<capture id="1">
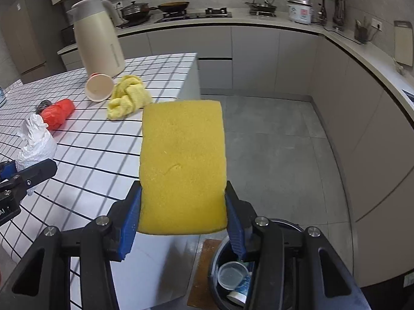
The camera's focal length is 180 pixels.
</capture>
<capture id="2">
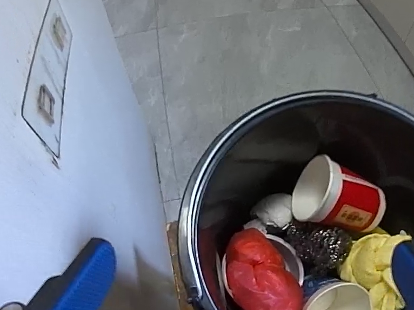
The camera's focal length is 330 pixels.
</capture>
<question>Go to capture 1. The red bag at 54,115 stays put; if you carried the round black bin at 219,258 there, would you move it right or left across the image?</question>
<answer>left</answer>
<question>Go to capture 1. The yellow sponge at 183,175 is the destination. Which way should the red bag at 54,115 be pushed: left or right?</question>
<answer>right</answer>
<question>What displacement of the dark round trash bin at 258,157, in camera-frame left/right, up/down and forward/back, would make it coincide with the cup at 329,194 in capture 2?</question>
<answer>6.5 cm right, 3.3 cm down and 1.3 cm back</answer>
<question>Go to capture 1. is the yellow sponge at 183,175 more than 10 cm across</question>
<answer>no</answer>
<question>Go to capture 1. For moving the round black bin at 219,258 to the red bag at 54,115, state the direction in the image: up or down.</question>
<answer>up</answer>
